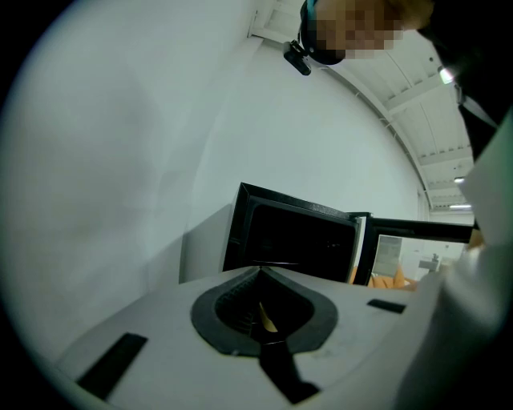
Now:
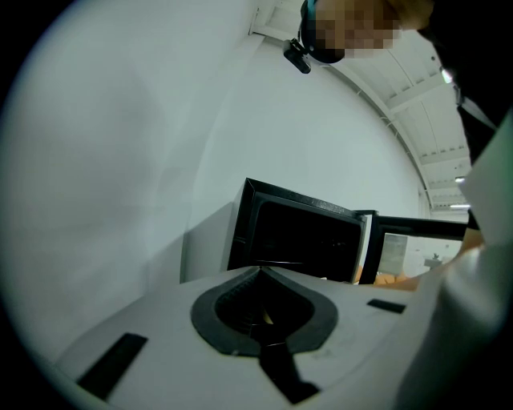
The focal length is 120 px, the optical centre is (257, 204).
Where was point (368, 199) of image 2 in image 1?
[365, 201]
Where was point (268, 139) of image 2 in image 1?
[265, 142]
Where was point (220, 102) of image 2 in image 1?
[218, 105]
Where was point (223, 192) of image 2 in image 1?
[221, 195]
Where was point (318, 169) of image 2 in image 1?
[315, 171]
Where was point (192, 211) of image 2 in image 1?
[191, 213]
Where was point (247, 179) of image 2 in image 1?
[241, 184]
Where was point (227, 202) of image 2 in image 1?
[225, 204]
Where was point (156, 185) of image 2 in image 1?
[156, 188]
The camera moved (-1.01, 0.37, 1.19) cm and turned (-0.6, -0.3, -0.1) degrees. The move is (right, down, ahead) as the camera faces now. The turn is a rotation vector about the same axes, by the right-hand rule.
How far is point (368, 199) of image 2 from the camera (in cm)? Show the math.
Same point in image 1: (365, 201)
Lens distortion: too large to triangulate
Depth: about 86.4 cm
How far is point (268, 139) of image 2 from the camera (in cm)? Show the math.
Same point in image 1: (265, 142)
Lens distortion: too large to triangulate
Depth: about 61.9 cm
